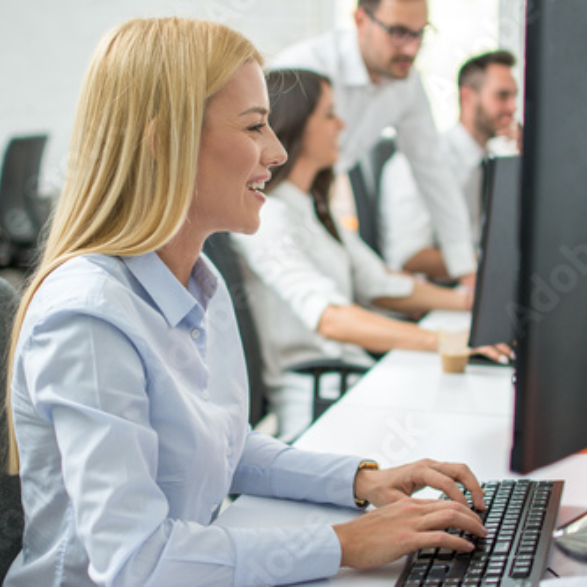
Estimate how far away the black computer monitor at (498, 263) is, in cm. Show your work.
Endpoints: (506, 156), (490, 344)
Actual size: about 31.4 cm
Apparent size = sqrt((506 - 490)^2 + (344 - 156)^2) = 189 px
Focal length: about 940 px
Depth = focal length * actual size / apparent size = 940 * 31.4 / 189 = 156.2 cm
